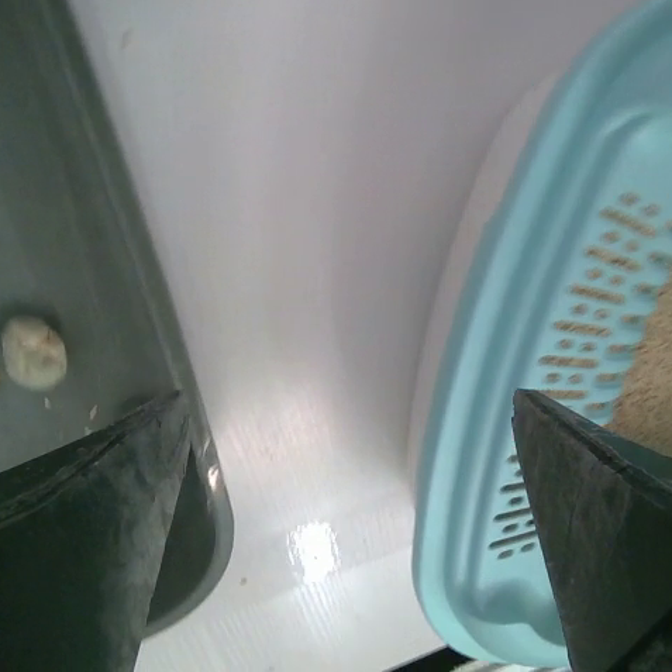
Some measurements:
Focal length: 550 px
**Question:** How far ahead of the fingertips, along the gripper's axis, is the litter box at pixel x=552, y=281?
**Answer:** Around 6.2 centimetres forward.

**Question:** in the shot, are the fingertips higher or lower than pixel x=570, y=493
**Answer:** In the shot, the fingertips appear higher than pixel x=570, y=493.

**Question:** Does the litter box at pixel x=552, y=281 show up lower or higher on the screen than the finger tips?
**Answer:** In the frame, the litter box at pixel x=552, y=281 appears higher than the finger tips.

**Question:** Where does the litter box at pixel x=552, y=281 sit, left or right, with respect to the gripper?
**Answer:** Right, no doubt.

